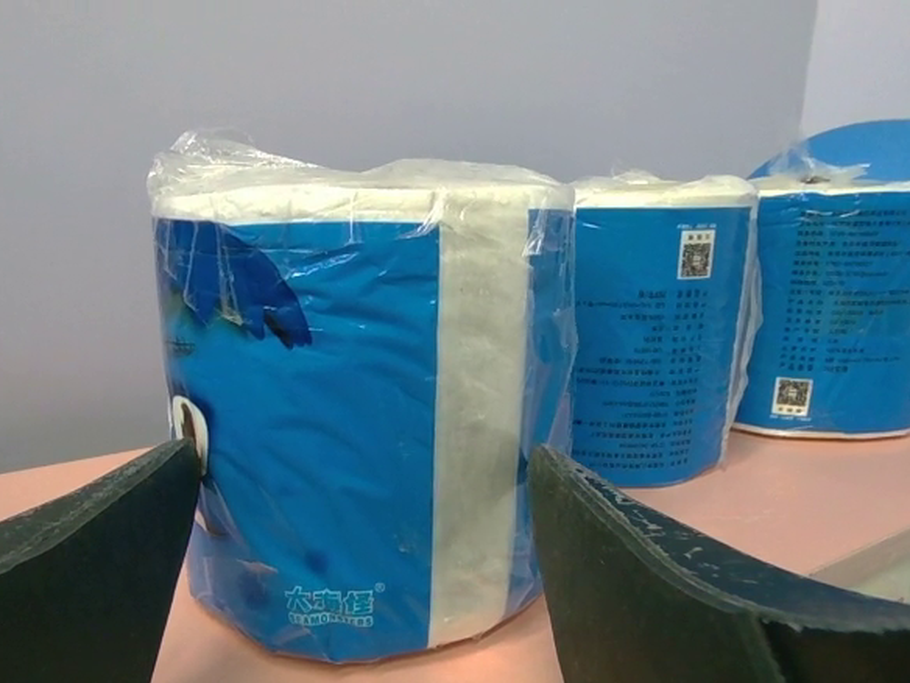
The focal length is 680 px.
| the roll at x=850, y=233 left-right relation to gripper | right |
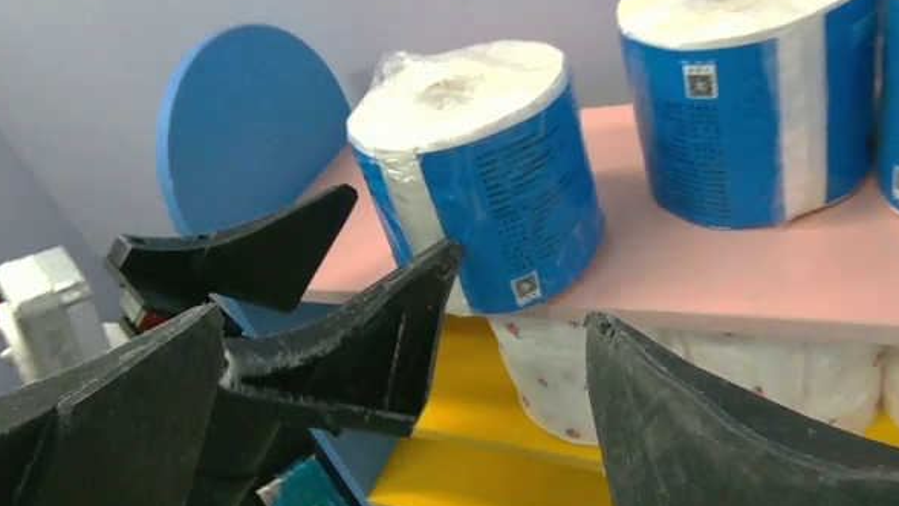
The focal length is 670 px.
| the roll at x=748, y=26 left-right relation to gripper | right |
